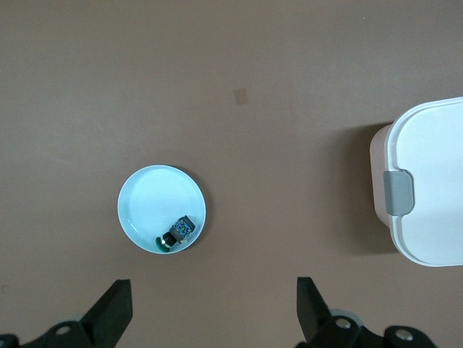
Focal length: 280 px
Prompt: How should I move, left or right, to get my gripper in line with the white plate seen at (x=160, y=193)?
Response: Left.

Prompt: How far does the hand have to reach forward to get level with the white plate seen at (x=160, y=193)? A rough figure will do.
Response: 17 inches.

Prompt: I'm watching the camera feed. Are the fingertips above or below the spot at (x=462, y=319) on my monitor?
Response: Above.

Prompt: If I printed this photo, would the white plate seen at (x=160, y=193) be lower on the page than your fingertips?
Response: No.

